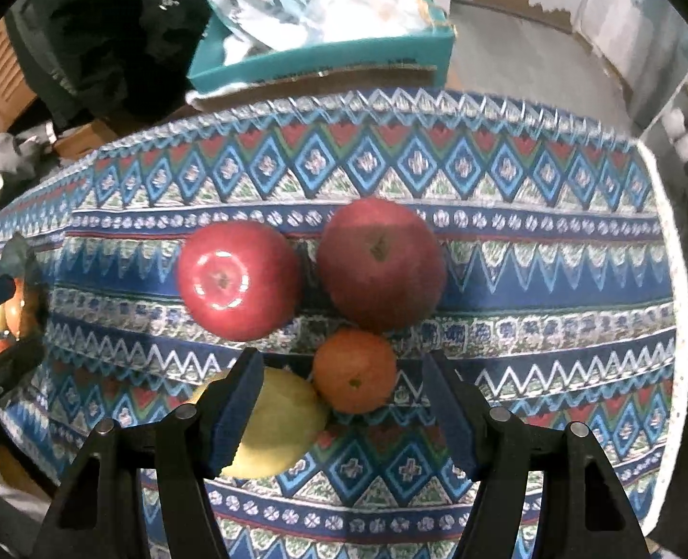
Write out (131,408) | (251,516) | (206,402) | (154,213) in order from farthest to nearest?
(154,213) > (131,408) > (251,516) > (206,402)

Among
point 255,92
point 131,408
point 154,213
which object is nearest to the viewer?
point 131,408

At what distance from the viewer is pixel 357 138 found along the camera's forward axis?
198mm

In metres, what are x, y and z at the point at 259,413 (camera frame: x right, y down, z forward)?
(-0.039, 0.062, 0.123)

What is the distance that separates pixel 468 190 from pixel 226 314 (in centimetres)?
17.7

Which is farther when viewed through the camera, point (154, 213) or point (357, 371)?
point (154, 213)

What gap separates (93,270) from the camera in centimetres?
19.6

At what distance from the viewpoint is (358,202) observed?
0.145m

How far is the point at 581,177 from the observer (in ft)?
0.572

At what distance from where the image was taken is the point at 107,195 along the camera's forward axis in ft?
0.693

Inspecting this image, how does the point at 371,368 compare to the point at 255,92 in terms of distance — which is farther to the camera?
the point at 255,92

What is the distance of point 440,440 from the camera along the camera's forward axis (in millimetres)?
158

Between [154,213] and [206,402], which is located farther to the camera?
[154,213]

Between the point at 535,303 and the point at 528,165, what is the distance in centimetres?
10.6

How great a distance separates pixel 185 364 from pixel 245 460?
3.85 inches

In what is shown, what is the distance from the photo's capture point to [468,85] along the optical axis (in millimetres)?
690

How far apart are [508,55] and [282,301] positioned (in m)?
1.188

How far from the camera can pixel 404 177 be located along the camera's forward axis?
0.198 metres

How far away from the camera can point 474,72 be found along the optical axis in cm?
70.5

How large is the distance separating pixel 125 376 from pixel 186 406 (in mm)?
172

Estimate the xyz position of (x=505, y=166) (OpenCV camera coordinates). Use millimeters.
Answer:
(122, -85, 188)

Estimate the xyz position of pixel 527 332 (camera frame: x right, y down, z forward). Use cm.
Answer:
(12.2, 3.5, 16.8)

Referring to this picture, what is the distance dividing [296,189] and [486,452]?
195 mm
